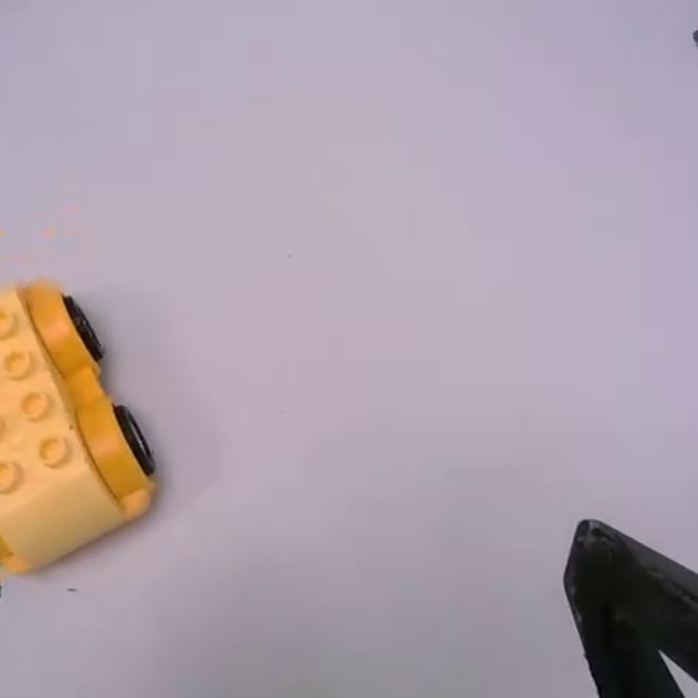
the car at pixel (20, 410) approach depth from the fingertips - 8cm
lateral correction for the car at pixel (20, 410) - left
